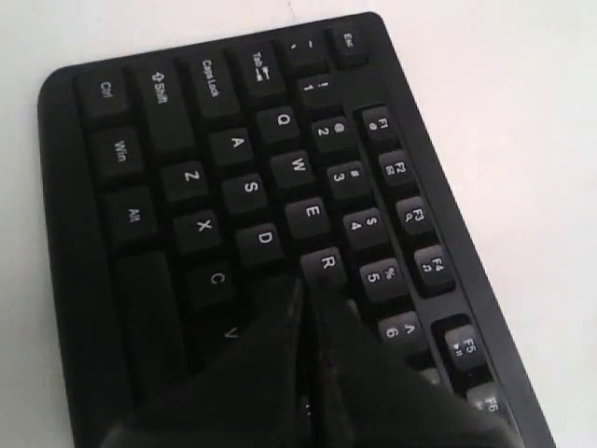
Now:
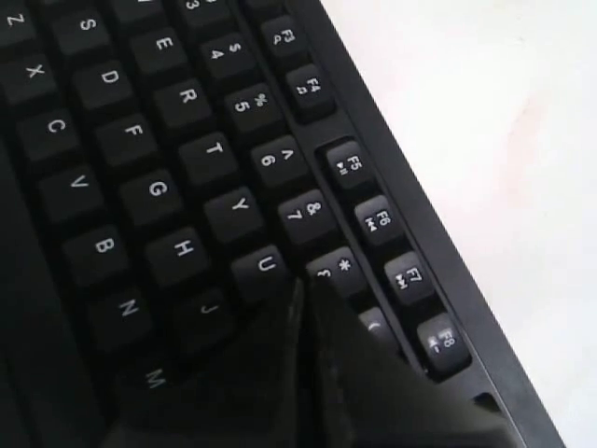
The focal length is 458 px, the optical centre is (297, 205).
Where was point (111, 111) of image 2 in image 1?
[262, 269]
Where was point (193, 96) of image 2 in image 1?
[332, 263]
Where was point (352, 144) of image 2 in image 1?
[468, 327]
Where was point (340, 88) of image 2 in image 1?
[460, 267]
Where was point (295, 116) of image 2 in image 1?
[418, 290]
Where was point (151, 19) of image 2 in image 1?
[303, 186]
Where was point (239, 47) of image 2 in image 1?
[375, 220]
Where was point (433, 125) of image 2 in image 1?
[531, 293]
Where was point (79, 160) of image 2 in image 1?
[232, 312]
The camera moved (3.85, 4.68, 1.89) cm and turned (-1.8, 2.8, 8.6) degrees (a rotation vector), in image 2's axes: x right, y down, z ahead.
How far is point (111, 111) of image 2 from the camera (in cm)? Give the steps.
Match in image 1: (262, 269)
Lens distortion: small
Corrected for the turn = (262, 269) rotated by (1.8, -2.8, -8.6) degrees = (249, 261)
Disparity in y = 261 - 111 = 150 px
Pixels from centre = 261 - 205 = 56 px
Depth = (focal length · move down - pixels from centre · move ahead) / disparity = (458 · 4.68 - 56 · 1.89) / 150 = (2143.44 - 105.84) / 150 = 2037.6 / 150 = 13.6 cm
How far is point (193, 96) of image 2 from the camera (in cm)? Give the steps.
Match in image 1: (332, 263)
Lens distortion: small
Corrected for the turn = (332, 263) rotated by (1.8, -2.8, -8.6) degrees = (317, 244)
Disparity in y = 244 - 96 = 148 px
Pixels from centre = 244 - 205 = 39 px
Depth = (focal length · move down - pixels from centre · move ahead) / disparity = (458 · 4.68 - 39 · 1.89) / 148 = (2143.44 - 73.71) / 148 = 2069.73 / 148 = 14.0 cm
